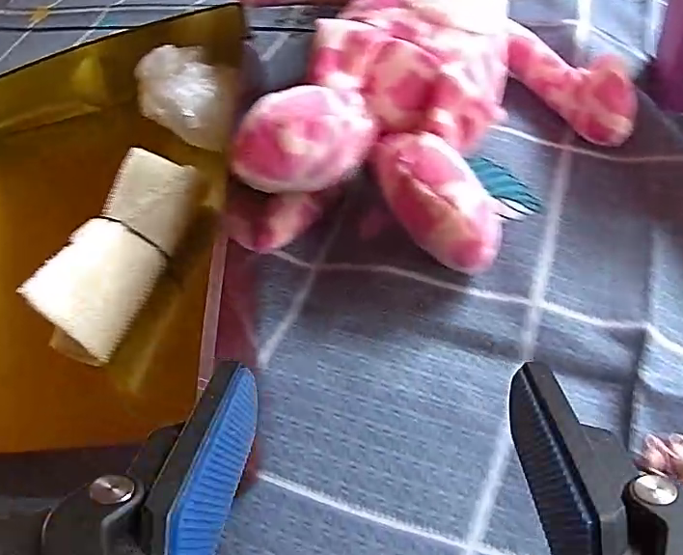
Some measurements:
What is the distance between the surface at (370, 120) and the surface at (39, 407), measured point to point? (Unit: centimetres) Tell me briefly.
My estimate is 20.2 cm.
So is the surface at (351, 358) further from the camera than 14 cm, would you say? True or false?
True
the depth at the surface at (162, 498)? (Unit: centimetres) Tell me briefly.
It's roughly 7.8 cm from the lens.
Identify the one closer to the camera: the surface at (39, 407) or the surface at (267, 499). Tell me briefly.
The surface at (267, 499) is closer.
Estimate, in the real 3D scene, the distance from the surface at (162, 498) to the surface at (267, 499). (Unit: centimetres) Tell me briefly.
Just about 14.2 cm.
